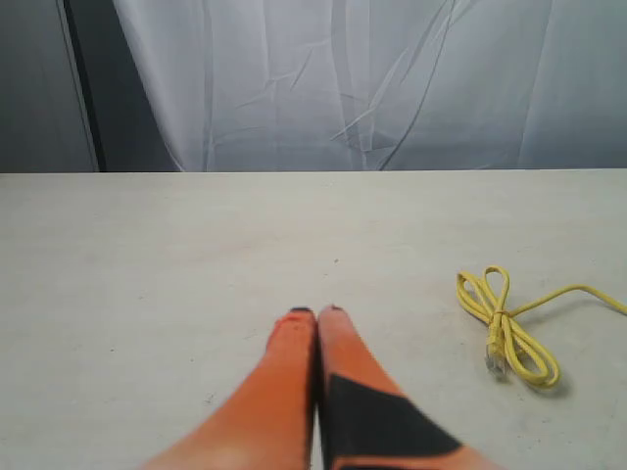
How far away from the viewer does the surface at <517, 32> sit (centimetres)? 70.1 cm
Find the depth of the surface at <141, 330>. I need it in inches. 16.0 in
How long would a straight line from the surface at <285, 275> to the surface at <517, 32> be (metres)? 0.507 m
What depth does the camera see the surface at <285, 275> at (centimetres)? 47.7 cm
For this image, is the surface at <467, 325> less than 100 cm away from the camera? Yes
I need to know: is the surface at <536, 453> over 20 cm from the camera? Yes
